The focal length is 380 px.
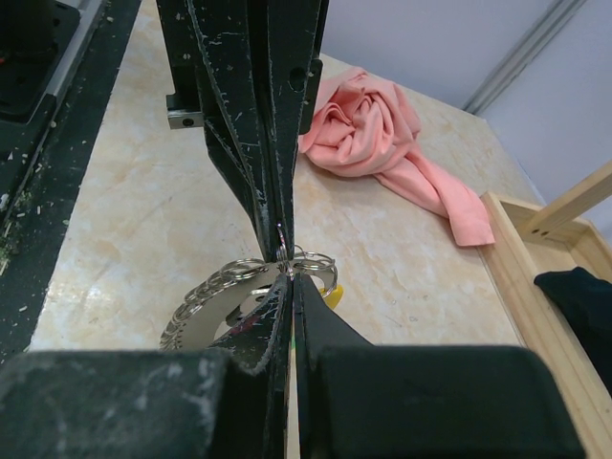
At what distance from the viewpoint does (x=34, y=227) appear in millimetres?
282

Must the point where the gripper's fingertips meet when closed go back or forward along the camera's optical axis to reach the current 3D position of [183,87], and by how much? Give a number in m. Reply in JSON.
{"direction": "forward", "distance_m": 0.038}

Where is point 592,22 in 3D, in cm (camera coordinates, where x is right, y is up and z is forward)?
(50.5, 37.0, 65.5)

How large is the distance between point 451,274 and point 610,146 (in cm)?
40.7

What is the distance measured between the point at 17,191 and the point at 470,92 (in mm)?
851

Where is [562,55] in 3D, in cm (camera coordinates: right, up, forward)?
(48.1, 33.1, 69.3)

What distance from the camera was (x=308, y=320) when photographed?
97 mm

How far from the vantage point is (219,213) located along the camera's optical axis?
1.138 ft

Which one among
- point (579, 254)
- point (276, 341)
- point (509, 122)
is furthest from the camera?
point (509, 122)

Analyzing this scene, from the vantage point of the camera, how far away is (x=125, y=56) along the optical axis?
16.70 inches

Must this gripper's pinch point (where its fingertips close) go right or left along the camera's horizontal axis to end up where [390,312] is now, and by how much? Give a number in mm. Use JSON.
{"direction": "right", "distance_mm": 86}

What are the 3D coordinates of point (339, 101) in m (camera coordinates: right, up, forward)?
(0.041, 0.158, 0.453)

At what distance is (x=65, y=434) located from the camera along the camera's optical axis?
2.9 cm

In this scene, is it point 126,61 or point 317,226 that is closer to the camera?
point 317,226

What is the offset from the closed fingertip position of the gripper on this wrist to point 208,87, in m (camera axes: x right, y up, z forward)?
(-0.040, 0.086, 0.019)

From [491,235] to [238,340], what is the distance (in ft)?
1.501

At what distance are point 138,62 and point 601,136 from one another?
710 millimetres

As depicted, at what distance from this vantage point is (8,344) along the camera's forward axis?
23.2cm

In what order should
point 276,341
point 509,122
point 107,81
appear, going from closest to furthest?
point 276,341, point 107,81, point 509,122

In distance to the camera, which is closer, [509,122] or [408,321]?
[408,321]

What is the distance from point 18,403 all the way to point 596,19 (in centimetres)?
90.4

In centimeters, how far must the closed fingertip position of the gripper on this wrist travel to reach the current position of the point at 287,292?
2.5

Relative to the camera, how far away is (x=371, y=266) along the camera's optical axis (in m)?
0.392

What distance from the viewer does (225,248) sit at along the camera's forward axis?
327 mm

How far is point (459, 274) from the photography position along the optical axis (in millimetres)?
448

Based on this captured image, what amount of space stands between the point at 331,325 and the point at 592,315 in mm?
374

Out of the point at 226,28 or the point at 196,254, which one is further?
the point at 196,254
